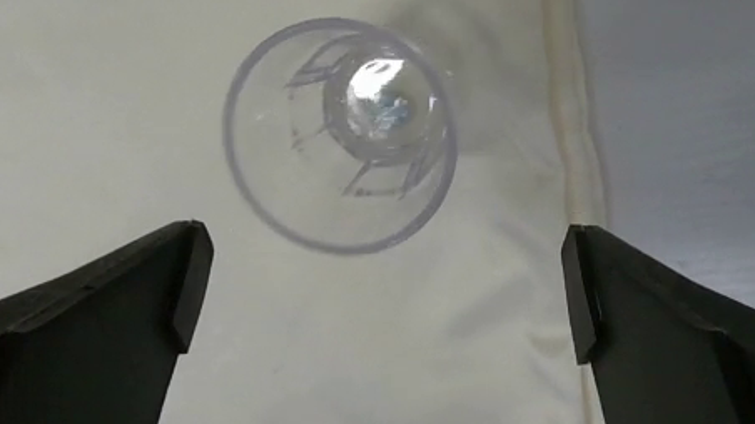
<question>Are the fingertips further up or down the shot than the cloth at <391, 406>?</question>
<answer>up</answer>
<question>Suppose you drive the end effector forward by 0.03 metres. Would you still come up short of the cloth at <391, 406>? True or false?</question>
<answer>false</answer>
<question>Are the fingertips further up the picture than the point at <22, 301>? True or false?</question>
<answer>true</answer>
